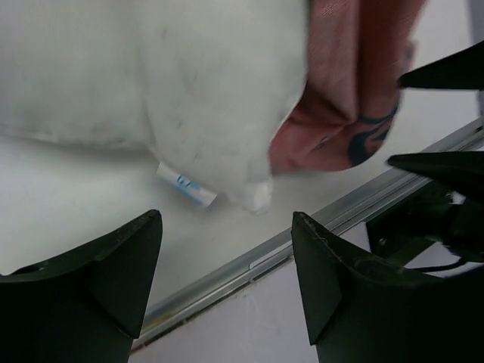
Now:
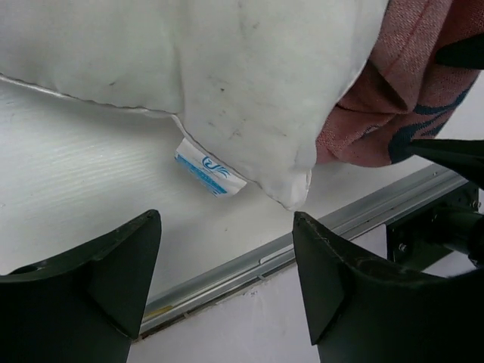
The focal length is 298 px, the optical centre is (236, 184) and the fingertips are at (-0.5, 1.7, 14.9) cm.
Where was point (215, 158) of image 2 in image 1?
[186, 177]
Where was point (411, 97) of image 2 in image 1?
[352, 110]
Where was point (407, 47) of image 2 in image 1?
[332, 73]
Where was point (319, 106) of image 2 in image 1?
[260, 128]
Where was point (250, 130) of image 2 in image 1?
[208, 152]
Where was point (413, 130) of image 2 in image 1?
[364, 137]
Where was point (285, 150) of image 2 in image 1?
[239, 165]
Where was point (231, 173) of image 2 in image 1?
[202, 188]
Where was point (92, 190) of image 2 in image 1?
[89, 213]
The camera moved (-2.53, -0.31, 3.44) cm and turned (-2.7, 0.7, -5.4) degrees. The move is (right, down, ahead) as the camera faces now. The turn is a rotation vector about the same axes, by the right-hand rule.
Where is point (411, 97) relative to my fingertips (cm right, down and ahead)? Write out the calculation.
Same point in image 1: (352, 110)
Lens distortion: small
Without the rotation = (352, 110) rotated by (2.7, -0.7, 5.4) degrees = (356, 107)
Disparity in x = 356 - 411 = -55 px
Pixels from centre = 356 - 236 = 120 px
Depth = (focal length * move right - pixels from centre * move ahead) / disparity = (298 * (-2.53) - 120 * 3.44) / (-55) = (-753.94 - 412.8) / (-55) = -1166.74 / (-55) = 21.2 cm
Right of the camera ≈ 12.6 cm
Down from the camera ≈ -6.3 cm
Offset = (right, down, depth) - fingertips = (12.6, -6.3, 21.2) - (-0.5, 1.7, 14.9) = (13.1, -8.0, 6.3) cm
Between the fingers? no
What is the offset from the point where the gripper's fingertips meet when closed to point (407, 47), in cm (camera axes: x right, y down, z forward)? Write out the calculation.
Same point in image 1: (332, 73)
Lens distortion: small
Without the rotation = (332, 73) rotated by (2.7, -0.7, 5.4) degrees = (341, 67)
Disparity in x = 341 - 407 = -66 px
Pixels from centre = 341 - 236 = 105 px
Depth = (focal length * move right - pixels from centre * move ahead) / disparity = (298 * (-2.53) - 105 * 3.44) / (-66) = (-753.94 - 361.2) / (-66) = -1115.14 / (-66) = 16.9 cm
Right of the camera ≈ 9.8 cm
Down from the camera ≈ -7.9 cm
Offset = (right, down, depth) - fingertips = (9.8, -7.9, 16.9) - (-0.5, 1.7, 14.9) = (10.3, -9.6, 2.0) cm
Between the fingers? no
